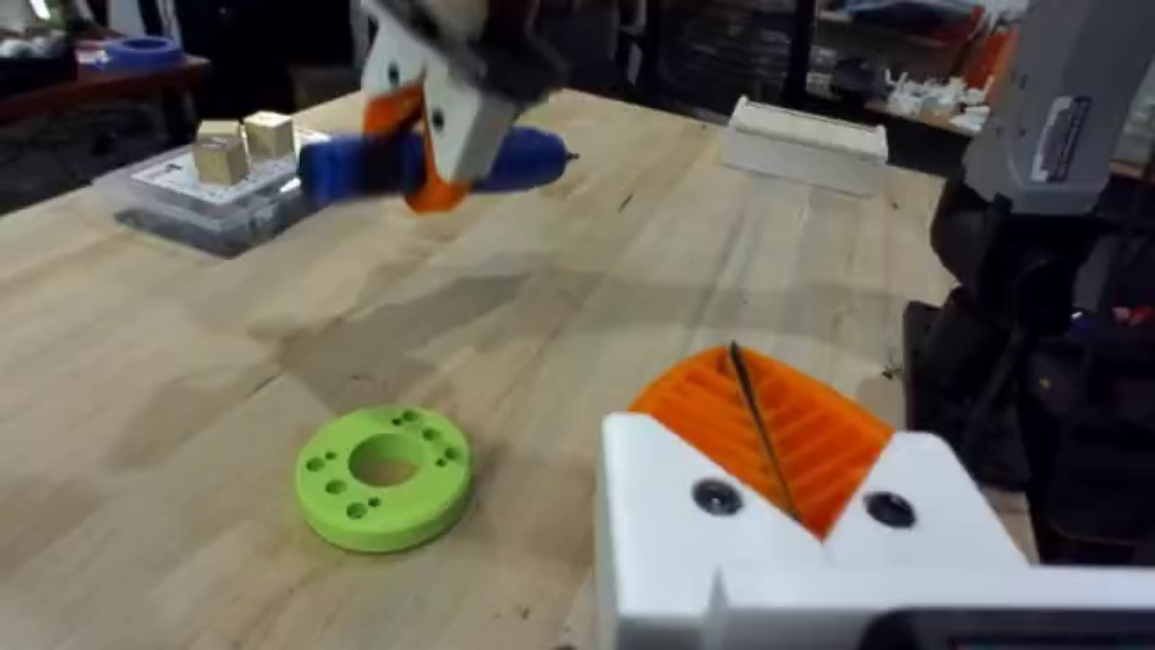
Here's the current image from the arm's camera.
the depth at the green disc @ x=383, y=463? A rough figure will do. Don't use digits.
thirty-five centimetres

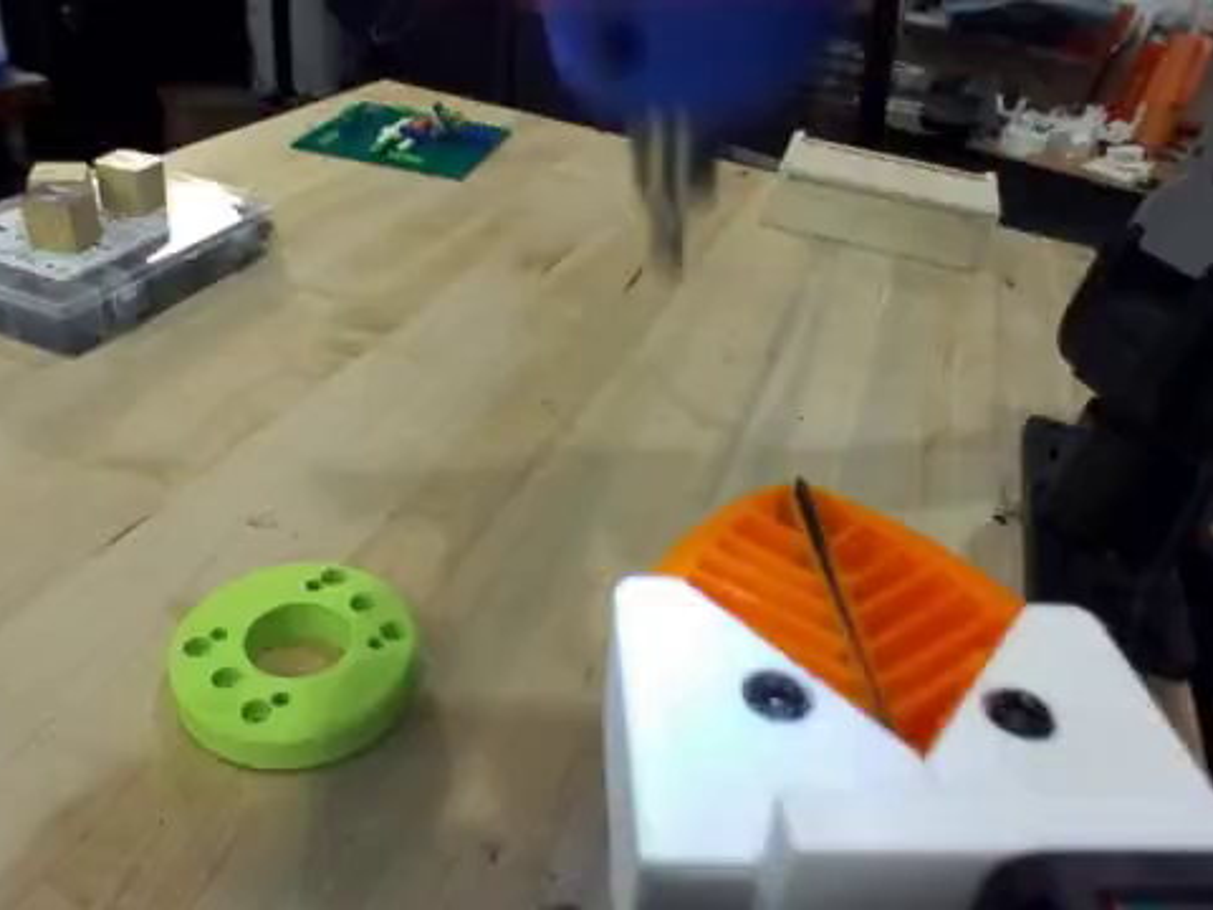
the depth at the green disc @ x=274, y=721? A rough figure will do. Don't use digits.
thirty centimetres

